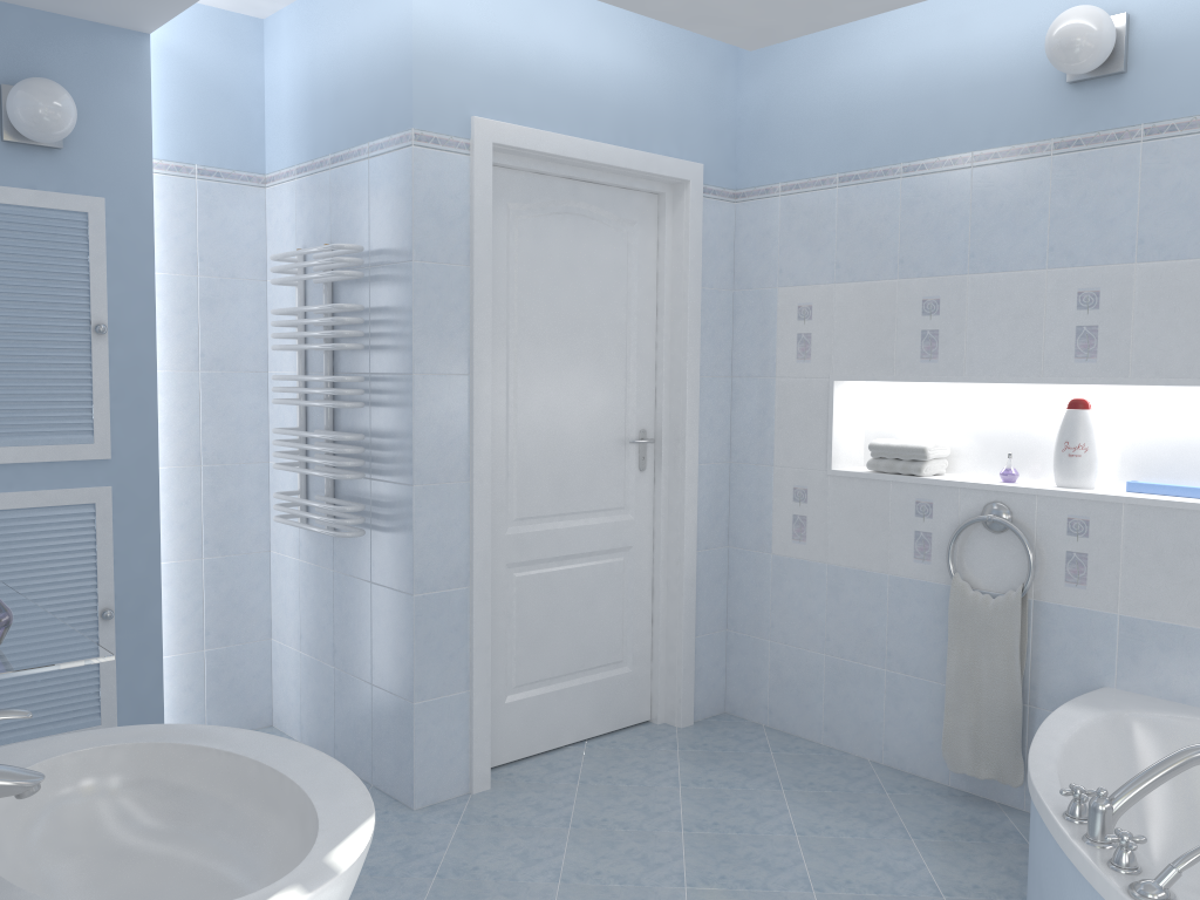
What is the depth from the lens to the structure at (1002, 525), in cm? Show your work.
Edge pixels: (961, 525), (1024, 596)
Physical size across the line of sight ≈ 29.7 cm
Size in the image = √((1024 - 961)² + (596 - 525)²) = 95 px
Focal length ≈ 1040 px
Distance = focal length · physical size / size in the image = 1040 · 29.7 / 95 = 325.1 cm
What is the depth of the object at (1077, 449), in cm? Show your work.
Edge pixels: (1079, 398), (1074, 488)
Physical size across the line of sight ≈ 27.5 cm
Size in the image = √((1079 - 1074)² + (488 - 398)²) = 90 px
Distance = focal length · physical size / size in the image = 1040 · 27.5 / 90 = 317.8 cm
